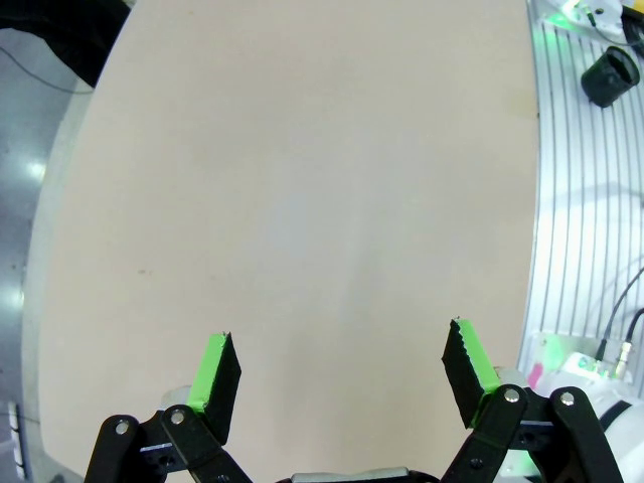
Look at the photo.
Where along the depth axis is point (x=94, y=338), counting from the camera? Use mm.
Roughly 391 millimetres
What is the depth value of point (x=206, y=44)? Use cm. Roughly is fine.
Roughly 42 centimetres
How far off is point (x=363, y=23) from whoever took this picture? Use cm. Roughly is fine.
Roughly 41 centimetres
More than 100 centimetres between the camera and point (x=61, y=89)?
Yes
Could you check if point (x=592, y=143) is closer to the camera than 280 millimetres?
No
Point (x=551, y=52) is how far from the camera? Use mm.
Roughly 534 millimetres
